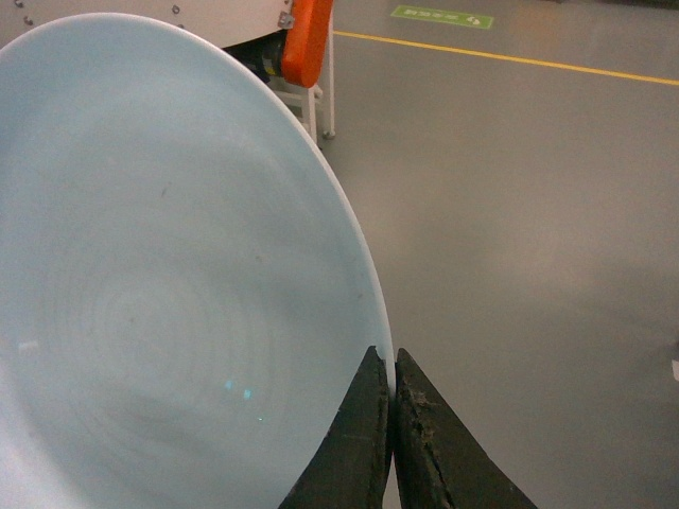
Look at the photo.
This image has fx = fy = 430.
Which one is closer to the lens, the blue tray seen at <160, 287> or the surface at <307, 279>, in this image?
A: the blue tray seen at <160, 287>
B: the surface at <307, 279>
B
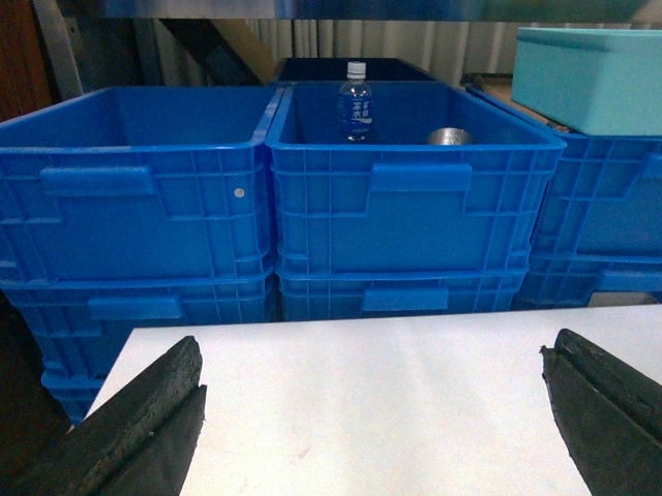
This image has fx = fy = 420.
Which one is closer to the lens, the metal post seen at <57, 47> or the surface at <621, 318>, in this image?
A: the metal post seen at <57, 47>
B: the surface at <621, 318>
B
